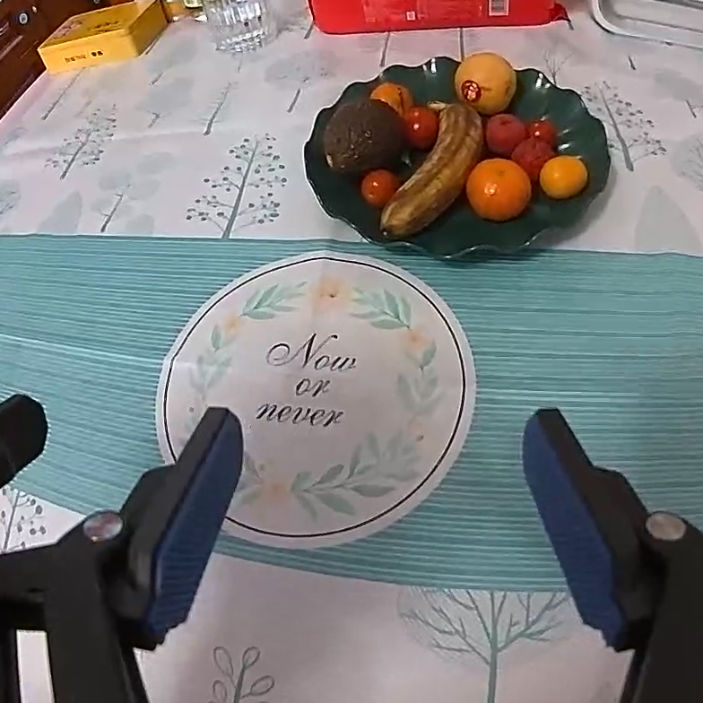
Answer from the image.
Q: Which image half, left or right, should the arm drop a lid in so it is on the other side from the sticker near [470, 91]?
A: left
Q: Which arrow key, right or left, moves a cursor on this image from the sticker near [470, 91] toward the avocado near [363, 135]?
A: left
